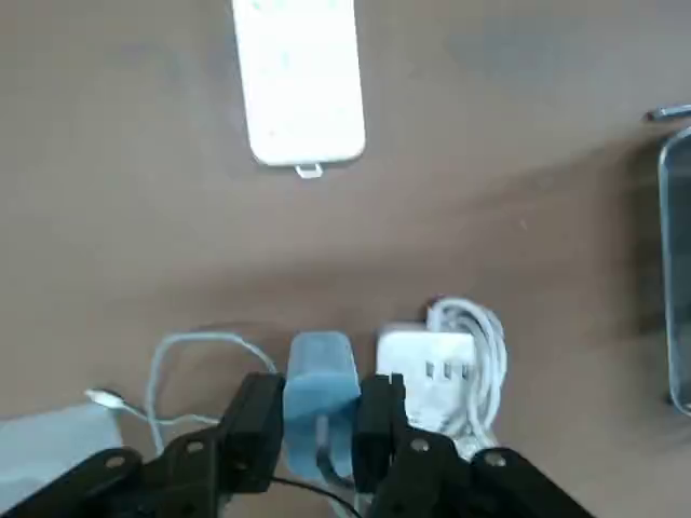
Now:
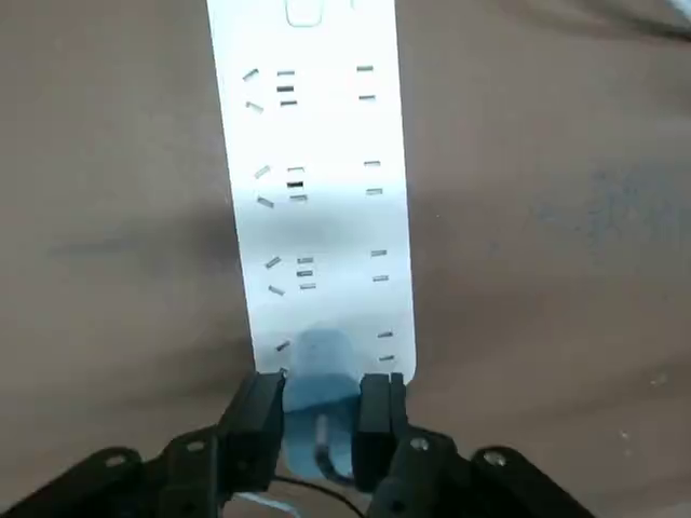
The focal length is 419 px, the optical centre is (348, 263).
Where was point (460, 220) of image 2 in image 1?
[395, 45]
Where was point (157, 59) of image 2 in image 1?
out of view
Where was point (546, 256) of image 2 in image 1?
[458, 76]
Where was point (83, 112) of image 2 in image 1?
out of view
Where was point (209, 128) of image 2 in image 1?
out of view
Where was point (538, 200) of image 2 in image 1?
[450, 34]
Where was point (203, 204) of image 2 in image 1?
[212, 20]
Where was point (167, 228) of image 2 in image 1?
[186, 36]
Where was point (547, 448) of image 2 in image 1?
[470, 231]
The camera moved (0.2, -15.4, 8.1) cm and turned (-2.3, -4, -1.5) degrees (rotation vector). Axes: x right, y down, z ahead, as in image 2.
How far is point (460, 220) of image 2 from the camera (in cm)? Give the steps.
Same point in image 1: (395, 45)
Lens distortion: small
With the camera's turn undone = (395, 45) rotated by (2.3, 4, 1.5) degrees = (432, 22)
Disparity in y = 22 − 220 = -198 px
Pixels from centre = 22 − 263 = -241 px
Depth = (focal length × move down − pixels from centre × move ahead) ÷ disparity = (419 × (-15.4) − (-241) × 8.1) ÷ (-198) = (-6452.6 − (-1952.1)) ÷ (-198) = -4500.5 ÷ (-198) = 22.7 cm
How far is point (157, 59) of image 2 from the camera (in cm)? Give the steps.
Same point in image 1: out of view, so can't triangulate
Depth by eye ≈ 19.2 cm
